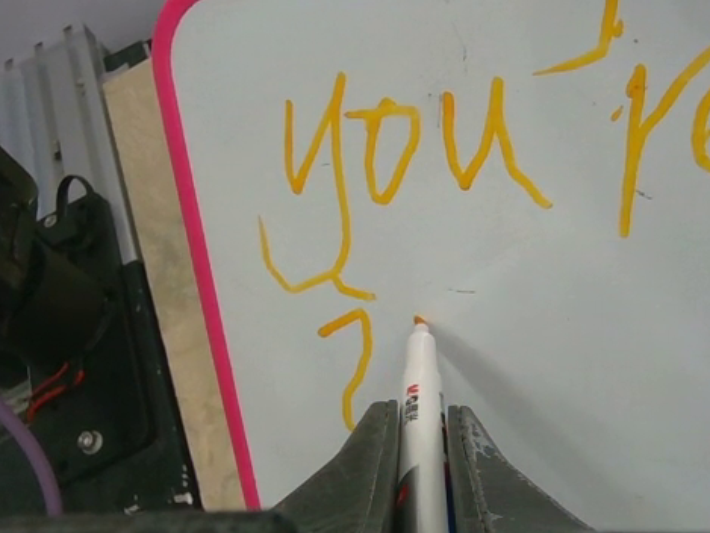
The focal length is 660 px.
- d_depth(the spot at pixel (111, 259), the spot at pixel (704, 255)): 0.30m
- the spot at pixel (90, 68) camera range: 0.58m
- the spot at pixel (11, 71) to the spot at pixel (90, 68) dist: 0.08m
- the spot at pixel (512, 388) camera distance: 0.18m
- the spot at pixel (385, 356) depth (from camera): 0.19m
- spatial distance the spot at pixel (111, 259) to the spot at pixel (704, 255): 0.39m
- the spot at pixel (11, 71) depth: 0.60m
